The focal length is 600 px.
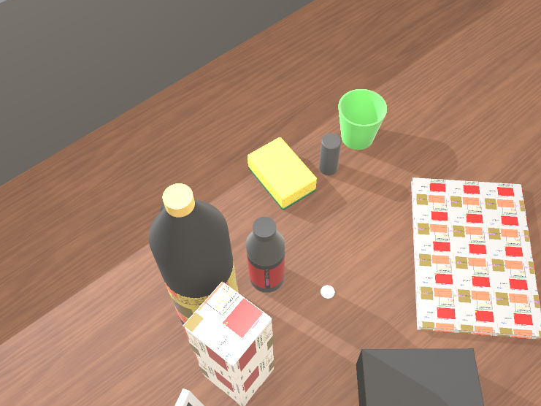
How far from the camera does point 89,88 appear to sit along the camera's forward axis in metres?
1.057

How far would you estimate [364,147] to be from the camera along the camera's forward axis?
0.990 meters

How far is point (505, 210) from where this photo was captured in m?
0.916

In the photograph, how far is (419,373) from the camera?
2.410ft

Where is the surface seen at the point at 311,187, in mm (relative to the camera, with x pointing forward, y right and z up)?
(935, 64, 25)

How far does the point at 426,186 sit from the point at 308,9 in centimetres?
45.7

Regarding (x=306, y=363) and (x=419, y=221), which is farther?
(x=419, y=221)

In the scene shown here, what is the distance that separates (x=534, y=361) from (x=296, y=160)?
1.452 feet

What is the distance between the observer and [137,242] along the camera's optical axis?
2.996 ft

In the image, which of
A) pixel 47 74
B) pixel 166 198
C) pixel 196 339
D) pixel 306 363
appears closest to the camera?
pixel 166 198

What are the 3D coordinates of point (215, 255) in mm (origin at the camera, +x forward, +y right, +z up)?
(636, -59, -56)

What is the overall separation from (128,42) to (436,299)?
0.669m

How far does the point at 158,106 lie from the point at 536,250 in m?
0.662

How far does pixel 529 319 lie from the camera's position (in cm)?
82.6

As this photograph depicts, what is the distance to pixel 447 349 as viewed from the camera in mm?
749

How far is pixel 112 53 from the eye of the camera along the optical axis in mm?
1036

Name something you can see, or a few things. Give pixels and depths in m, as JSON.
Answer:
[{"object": "book", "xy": [474, 259], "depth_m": 0.875}, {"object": "sponge", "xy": [282, 173], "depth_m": 0.930}, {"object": "cup", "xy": [361, 113], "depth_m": 0.999}, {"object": "bottle", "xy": [266, 255], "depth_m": 0.772}]

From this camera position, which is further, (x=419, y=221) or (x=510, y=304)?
(x=419, y=221)
